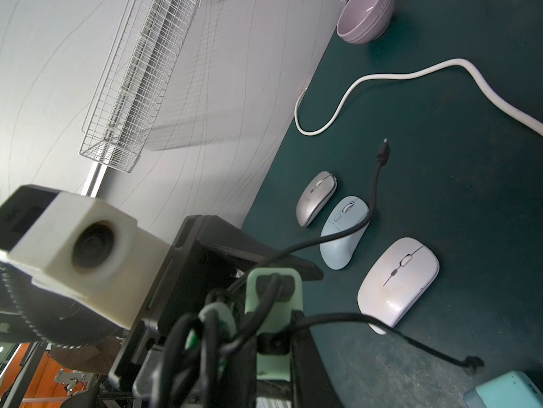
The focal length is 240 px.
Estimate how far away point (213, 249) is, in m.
0.153
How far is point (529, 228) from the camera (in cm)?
21.6
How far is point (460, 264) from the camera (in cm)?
24.8
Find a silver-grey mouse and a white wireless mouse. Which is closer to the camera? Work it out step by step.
Silver-grey mouse: at (320, 190), depth ≈ 44.3 cm
White wireless mouse: at (402, 274), depth ≈ 27.3 cm
Comparison: 27.3 < 44.3
Closer to the camera: white wireless mouse
